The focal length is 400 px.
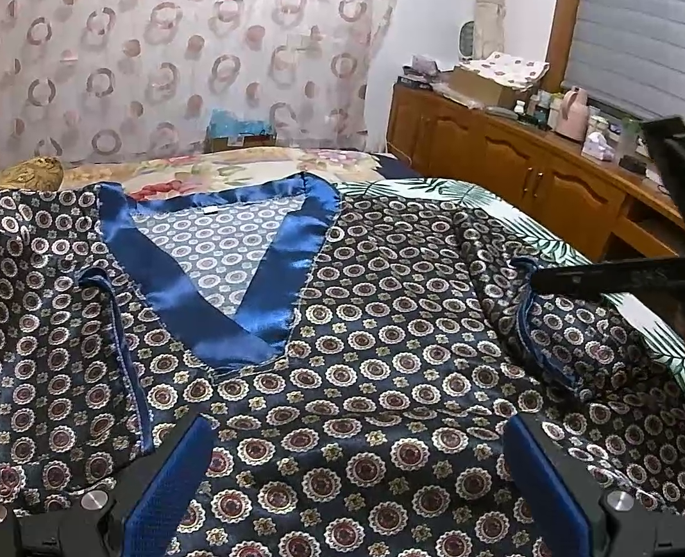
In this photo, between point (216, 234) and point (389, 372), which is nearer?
point (389, 372)

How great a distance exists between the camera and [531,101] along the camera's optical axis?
1620 mm

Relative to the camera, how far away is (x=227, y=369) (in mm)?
206

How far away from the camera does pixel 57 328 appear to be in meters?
0.21

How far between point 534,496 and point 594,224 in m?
1.38

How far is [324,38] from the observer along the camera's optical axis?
1.80 meters

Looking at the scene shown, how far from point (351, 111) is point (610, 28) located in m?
1.46

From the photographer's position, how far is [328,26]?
1775 millimetres

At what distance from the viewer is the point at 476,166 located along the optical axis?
5.458 ft

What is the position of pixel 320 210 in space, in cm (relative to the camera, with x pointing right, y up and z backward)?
(-2.1, 6.4, -36.8)

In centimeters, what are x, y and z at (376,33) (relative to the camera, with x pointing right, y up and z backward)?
(16.9, 134.9, -187.8)

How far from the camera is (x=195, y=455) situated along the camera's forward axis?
0.09 metres

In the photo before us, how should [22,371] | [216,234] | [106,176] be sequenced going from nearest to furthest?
[22,371], [216,234], [106,176]

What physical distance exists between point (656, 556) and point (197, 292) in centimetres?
27.0

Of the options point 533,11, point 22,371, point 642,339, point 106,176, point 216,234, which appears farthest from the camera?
point 533,11

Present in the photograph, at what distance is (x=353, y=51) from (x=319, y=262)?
78.93 inches

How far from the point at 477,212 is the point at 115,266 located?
34.5 cm

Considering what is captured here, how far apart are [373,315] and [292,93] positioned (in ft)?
6.43

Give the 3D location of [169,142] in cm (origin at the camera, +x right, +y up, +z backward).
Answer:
(-87.3, 70.2, -179.4)

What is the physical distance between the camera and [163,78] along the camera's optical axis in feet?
5.32

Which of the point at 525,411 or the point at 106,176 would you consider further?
the point at 106,176

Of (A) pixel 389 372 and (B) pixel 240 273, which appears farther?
(B) pixel 240 273

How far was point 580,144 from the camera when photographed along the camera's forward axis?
4.661ft
